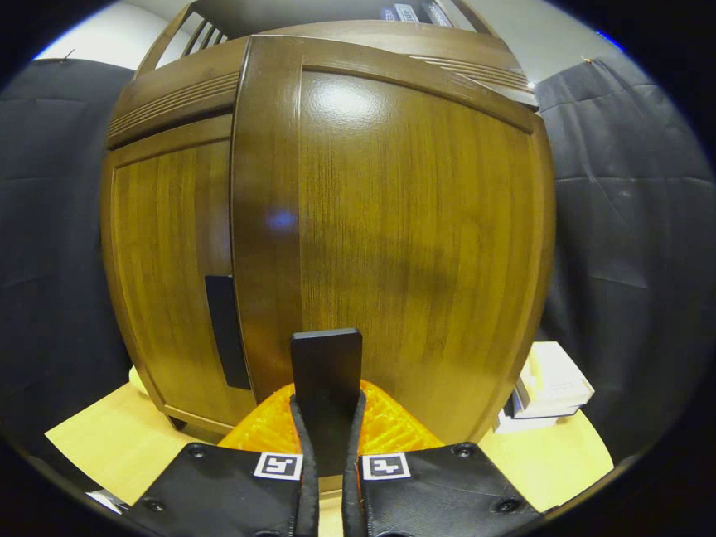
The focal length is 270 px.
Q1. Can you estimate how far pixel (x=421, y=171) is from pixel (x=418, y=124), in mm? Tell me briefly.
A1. Estimated: 32 mm.

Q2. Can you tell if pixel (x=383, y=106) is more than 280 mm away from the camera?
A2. No

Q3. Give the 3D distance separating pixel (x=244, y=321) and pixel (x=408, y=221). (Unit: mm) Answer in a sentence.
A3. I get 106 mm.

